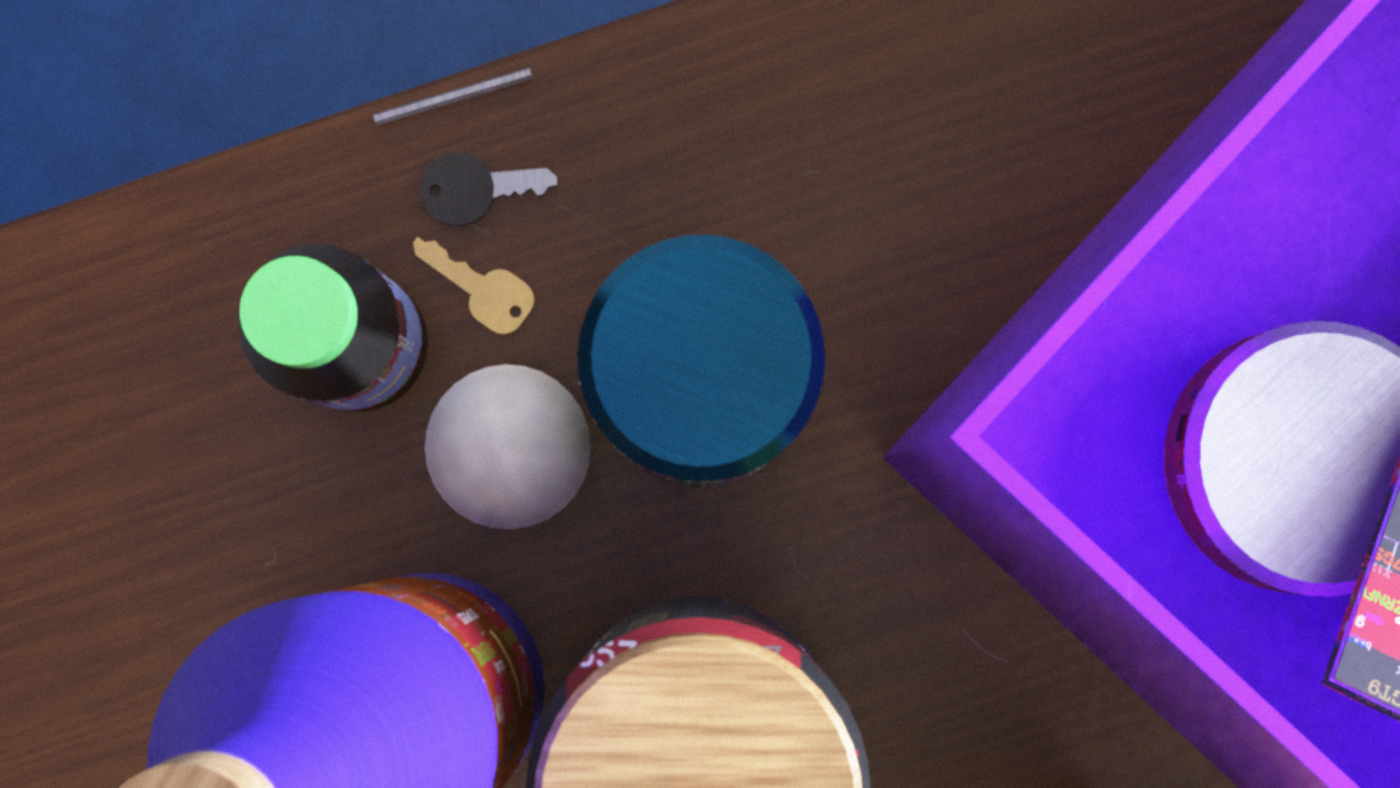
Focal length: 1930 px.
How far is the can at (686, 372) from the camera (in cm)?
50.8
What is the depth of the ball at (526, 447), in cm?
58.5
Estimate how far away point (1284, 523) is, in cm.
59.1
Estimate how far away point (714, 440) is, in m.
0.51
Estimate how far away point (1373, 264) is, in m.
0.63
